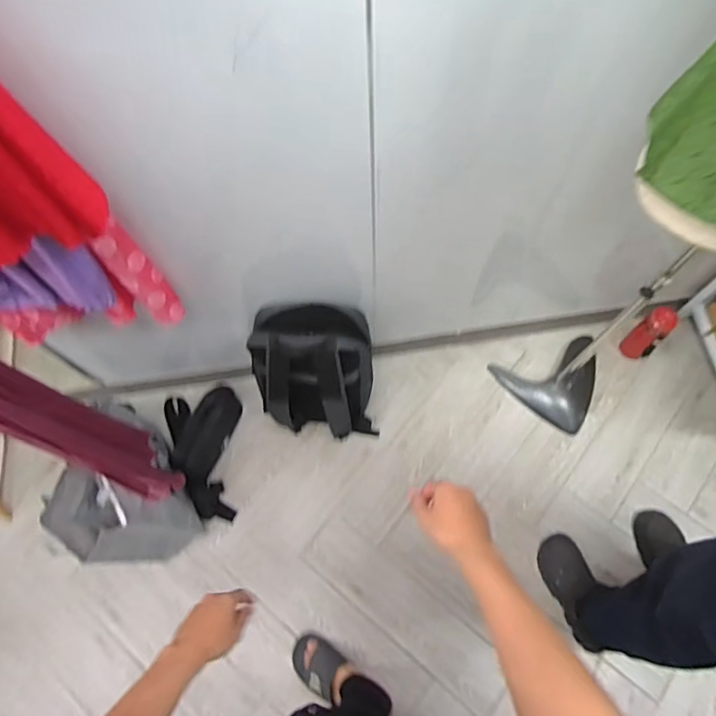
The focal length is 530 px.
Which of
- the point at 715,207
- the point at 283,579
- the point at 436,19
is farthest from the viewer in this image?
the point at 283,579

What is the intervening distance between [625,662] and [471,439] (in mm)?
665

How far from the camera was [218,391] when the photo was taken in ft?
5.004

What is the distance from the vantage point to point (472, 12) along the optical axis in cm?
130.5

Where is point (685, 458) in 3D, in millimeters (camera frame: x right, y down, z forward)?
(930, 286, 1518)

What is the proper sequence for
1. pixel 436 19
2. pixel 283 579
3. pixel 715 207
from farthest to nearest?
pixel 283 579 > pixel 436 19 > pixel 715 207

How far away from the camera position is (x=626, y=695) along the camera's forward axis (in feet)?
4.283

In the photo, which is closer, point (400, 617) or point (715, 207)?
point (715, 207)

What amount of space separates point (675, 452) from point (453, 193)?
3.220 ft

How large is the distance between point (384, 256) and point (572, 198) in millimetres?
581

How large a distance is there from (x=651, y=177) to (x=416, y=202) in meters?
0.961

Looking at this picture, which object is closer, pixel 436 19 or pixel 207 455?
pixel 436 19

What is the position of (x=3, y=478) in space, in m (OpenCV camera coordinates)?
(-1.006, 0.341, 1.516)

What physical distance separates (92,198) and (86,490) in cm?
87.4

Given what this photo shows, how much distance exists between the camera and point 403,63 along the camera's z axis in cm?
132.5

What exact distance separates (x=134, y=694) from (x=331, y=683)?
2.791 feet

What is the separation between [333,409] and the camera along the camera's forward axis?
1.390m

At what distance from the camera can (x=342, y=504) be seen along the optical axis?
1.493 meters

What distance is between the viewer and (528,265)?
166.9cm

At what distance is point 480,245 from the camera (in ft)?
5.406

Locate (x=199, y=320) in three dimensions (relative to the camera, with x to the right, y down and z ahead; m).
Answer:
(-0.436, -0.105, 1.469)

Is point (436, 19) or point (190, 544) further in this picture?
point (190, 544)

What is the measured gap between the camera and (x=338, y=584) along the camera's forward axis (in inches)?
55.40
